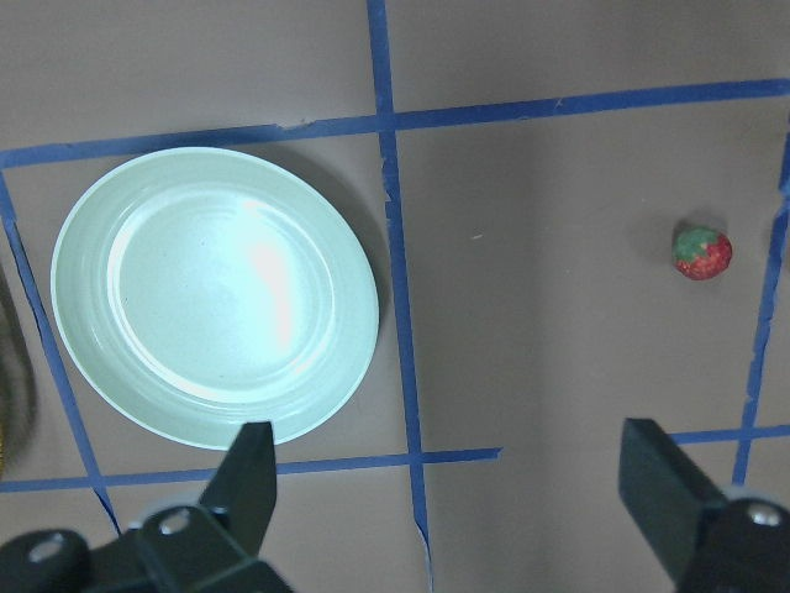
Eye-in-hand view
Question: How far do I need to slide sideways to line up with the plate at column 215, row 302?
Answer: 0.137 meters to the left

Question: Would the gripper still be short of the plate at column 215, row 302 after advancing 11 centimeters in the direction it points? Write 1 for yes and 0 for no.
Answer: 1

